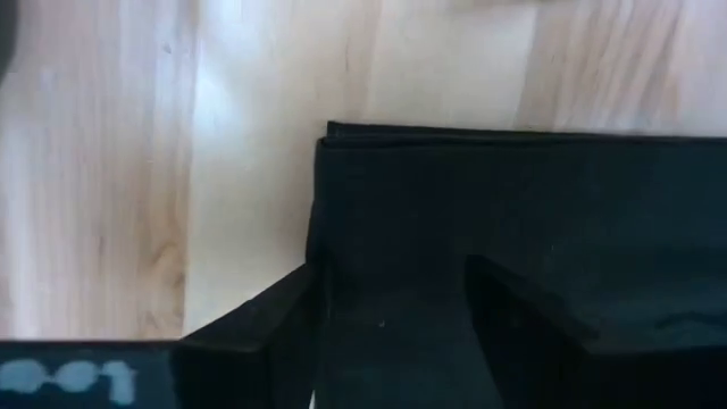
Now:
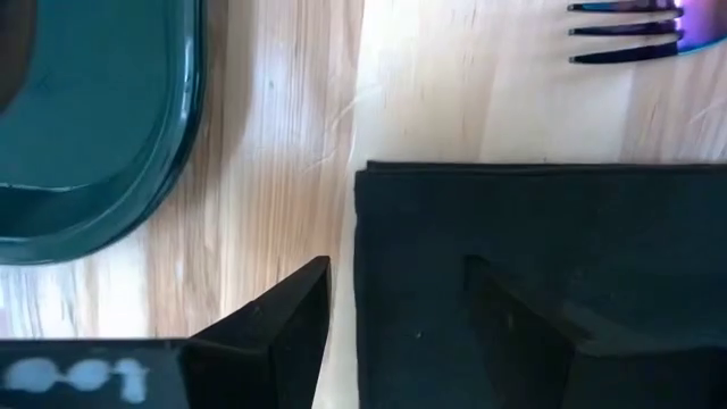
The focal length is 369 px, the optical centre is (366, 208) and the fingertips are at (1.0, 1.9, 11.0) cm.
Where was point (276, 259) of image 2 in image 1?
[98, 241]
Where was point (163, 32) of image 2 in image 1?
out of view
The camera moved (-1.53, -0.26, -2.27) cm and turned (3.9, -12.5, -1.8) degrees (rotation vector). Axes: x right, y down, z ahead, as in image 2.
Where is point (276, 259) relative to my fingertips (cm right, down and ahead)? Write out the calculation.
In image 1: (98, 241)
Lens distortion: small
Without the rotation = (98, 241) rotated by (-3.9, 12.5, 1.8) degrees = (203, 255)
Shift in x = 203 - 276 = -73 px
Pixels from centre = 203 - 366 = -163 px
Depth = (focal length * move right - pixels from centre * move ahead) / shift = (369 * (-1.53) - (-163) * (-2.27)) / (-73) = (-564.57 - 370.01) / (-73) = -934.58 / (-73) = 12.8 cm
Right of the camera = (x - centre x) * depth / focal length = (276 - 366) * 12.8 / 369 = -3.1 cm
Down from the camera = (y - centre y) * depth / focal length = (259 - 208) * 12.8 / 369 = 1.8 cm
Offset = (right, down, depth) - fingertips = (-3.1, 1.8, 12.8) - (1.0, 1.9, 11.0) = (-4.1, -0.1, 1.8) cm
Between the fingers? no
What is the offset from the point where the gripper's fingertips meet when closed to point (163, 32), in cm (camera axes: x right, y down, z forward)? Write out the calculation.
In image 1: out of view, so can't triangulate
Estimated depth ~ 11.6 cm
Right of the camera = (x - centre x) * depth / focal length = (163 - 366) * 11.6 / 369 = -6.4 cm
Down from the camera = (y - centre y) * depth / focal length = (32 - 208) * 11.6 / 369 = -5.5 cm
Offset = (right, down, depth) - fingertips = (-6.4, -5.5, 11.6) - (1.0, 1.9, 11.0) = (-7.4, -7.4, 0.6) cm
Between the fingers? no
